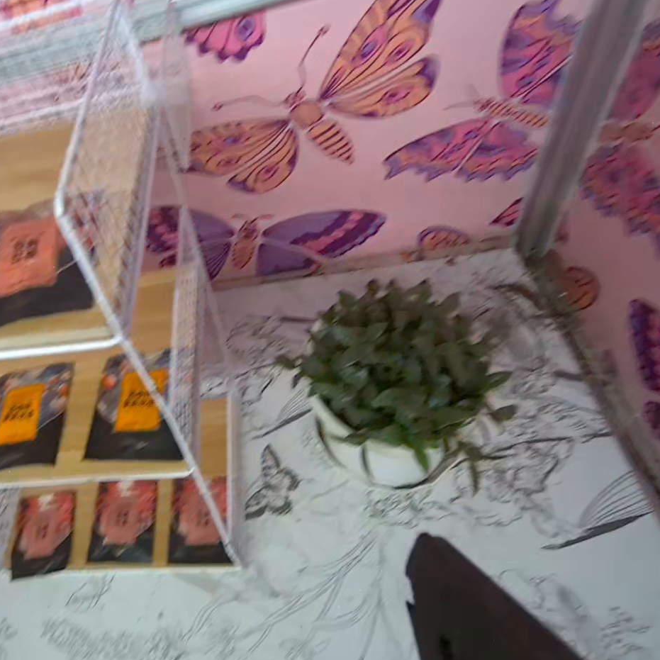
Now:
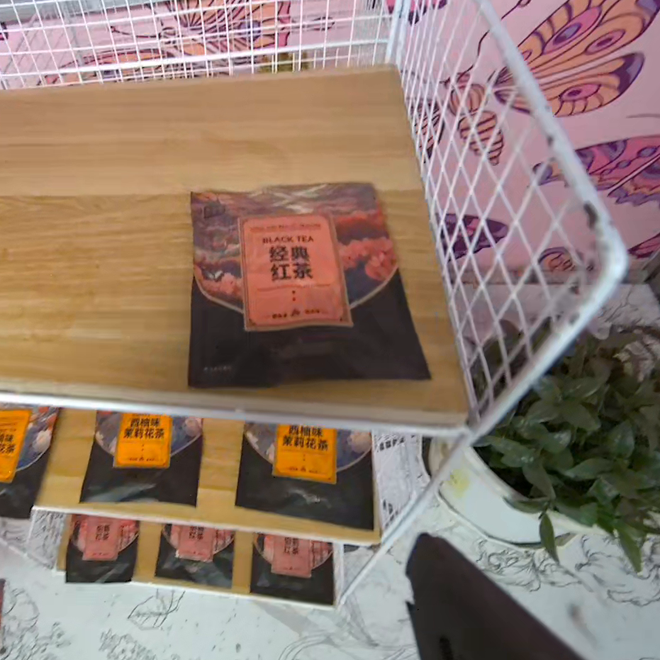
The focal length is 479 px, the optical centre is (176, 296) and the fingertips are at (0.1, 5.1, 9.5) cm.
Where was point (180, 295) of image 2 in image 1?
out of view
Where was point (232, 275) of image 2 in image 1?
out of view
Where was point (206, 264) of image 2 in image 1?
out of view
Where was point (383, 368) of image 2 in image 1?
[64, 306]
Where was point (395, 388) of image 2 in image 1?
[69, 318]
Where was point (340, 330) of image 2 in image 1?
[46, 288]
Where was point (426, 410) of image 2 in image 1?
[84, 328]
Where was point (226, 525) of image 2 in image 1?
[77, 477]
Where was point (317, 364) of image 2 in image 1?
[25, 311]
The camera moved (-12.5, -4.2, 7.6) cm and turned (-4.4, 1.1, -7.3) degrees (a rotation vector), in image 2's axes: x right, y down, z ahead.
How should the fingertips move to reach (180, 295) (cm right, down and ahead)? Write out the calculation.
In image 1: out of view, so can't triangulate
Estimated depth ~ 18.7 cm
Right of the camera = (x - centre x) * depth / focal length = (180 - 176) * 18.7 / 479 = 0.2 cm
Down from the camera = (y - centre y) * depth / focal length = (295 - 296) * 18.7 / 479 = 0.0 cm
From the fingertips = (right, down, depth) - fingertips = (0.2, 0.0, 18.7) - (0.1, 5.1, 9.5) = (0.1, -5.1, 9.2) cm
Would closing now pinch that exact spot? no
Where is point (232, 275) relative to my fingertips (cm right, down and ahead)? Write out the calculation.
In image 1: out of view, so can't triangulate
Estimated depth ~ 18.5 cm
Right of the camera = (x - centre x) * depth / focal length = (232 - 176) * 18.5 / 479 = 2.2 cm
Down from the camera = (y - centre y) * depth / focal length = (275 - 296) * 18.5 / 479 = -0.8 cm
From the fingertips = (right, down, depth) - fingertips = (2.2, -0.8, 18.5) - (0.1, 5.1, 9.5) = (2.1, -5.9, 9.0) cm
Would closing now pinch that exact spot? no
